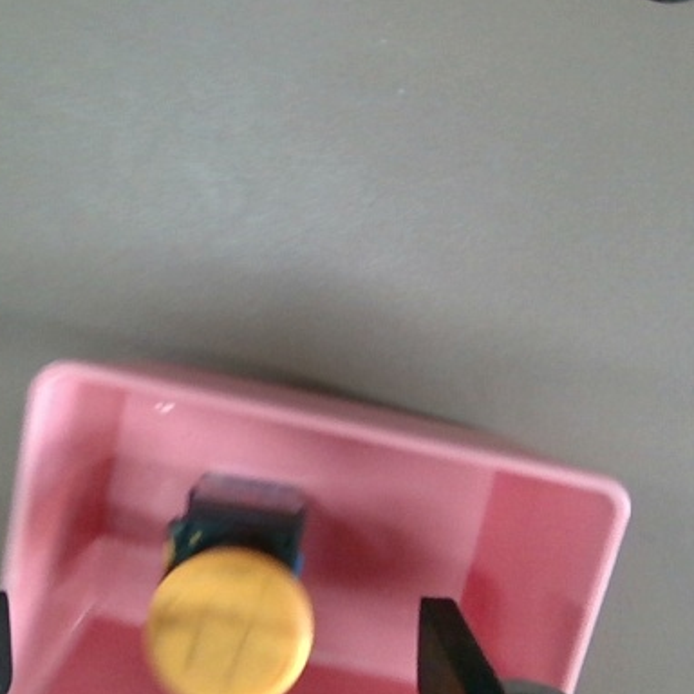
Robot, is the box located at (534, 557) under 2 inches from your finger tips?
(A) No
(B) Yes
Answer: (A)
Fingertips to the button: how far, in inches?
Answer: 0.2 inches.
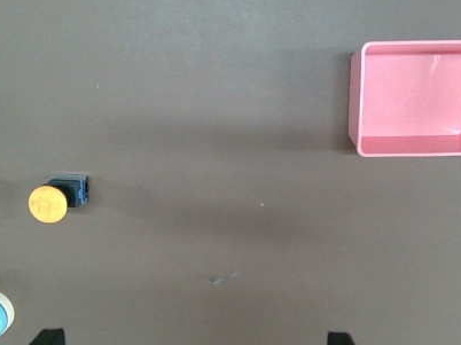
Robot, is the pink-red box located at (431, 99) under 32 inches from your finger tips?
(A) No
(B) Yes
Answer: (B)
